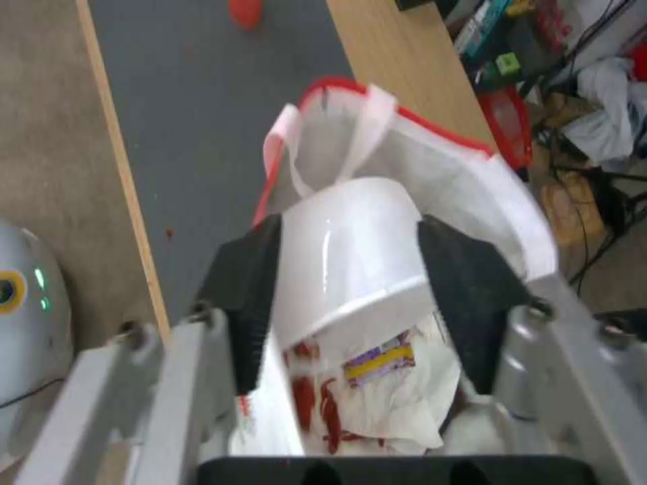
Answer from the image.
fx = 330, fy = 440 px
The 3D distance between the surface at column 176, row 266 and the surface at column 329, row 23 comes to 17 inches.
Subtracting the depth of the surface at column 38, row 260 from that of the surface at column 631, row 137 gives 23 inches.
Of the surface at column 176, row 266 and the surface at column 585, row 261, the camera is farther from the surface at column 585, row 261.
